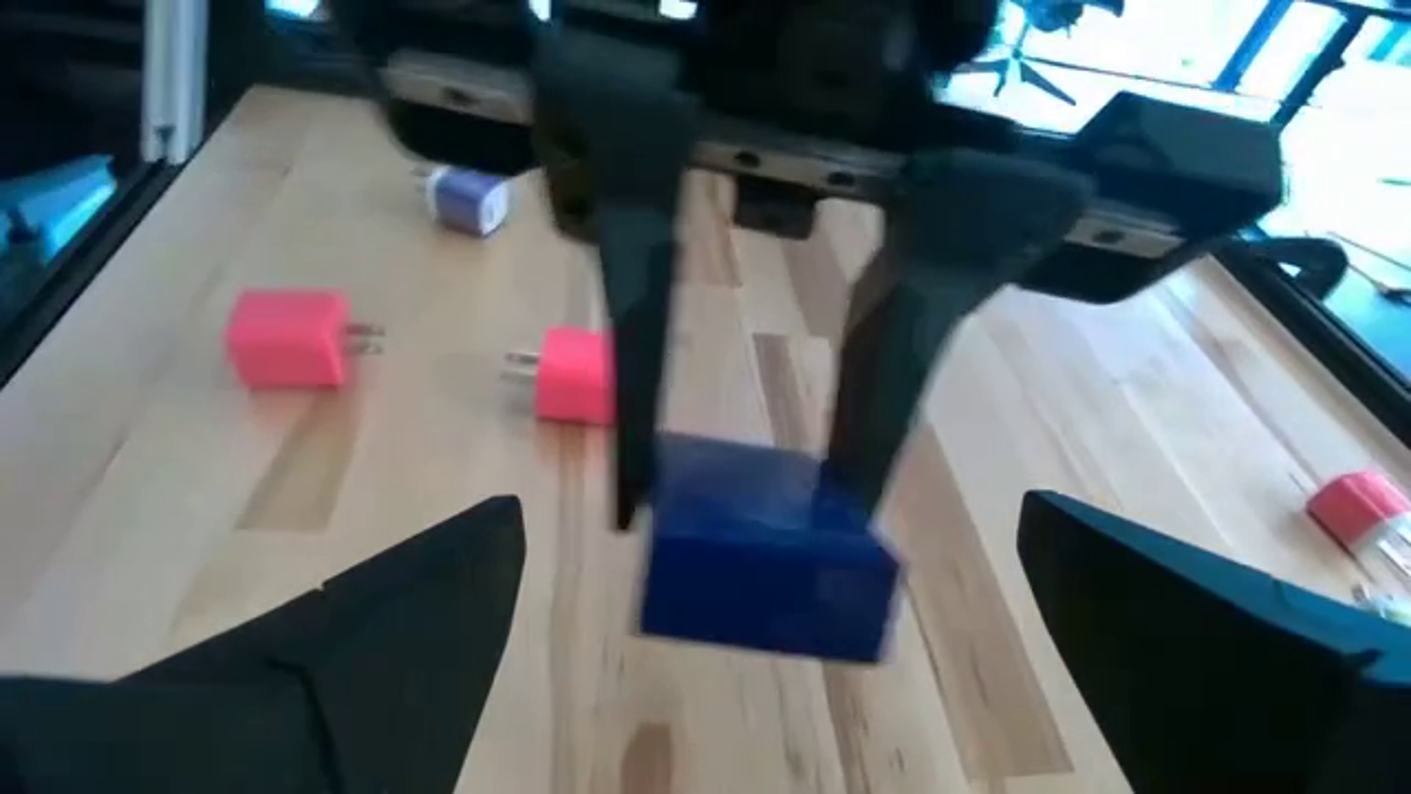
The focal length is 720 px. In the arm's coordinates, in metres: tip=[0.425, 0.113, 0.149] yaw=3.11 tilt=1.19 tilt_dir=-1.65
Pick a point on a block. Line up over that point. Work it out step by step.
Block: at (770, 567)
Where the gripper would land: (790, 516)
Offset right in the image ≈ -0.005 m
Offset up in the image ≈ -0.014 m
Image right, in the arm's axes = (cos(yaw), sin(yaw)) = (cos(3.11), sin(3.11)) = (-1.000, 0.032)
Image up, in the arm's axes = (-sin(yaw), cos(yaw)) = (-0.032, -1.000)
Move = offset right × image right + offset up × image up = -0.005 × (-1.000, 0.032) + (-0.014) × (-0.032, -1.000) = (0.005, 0.014) m
Goal = tip + move = (0.425, 0.113) + (0.005, 0.014) = (0.430, 0.127) m
Distance to move = √(0.005² + 0.014²) = 0.015 m
Lined up to begin with (within 0.02 m)? 0.015 < 0.02, so yes
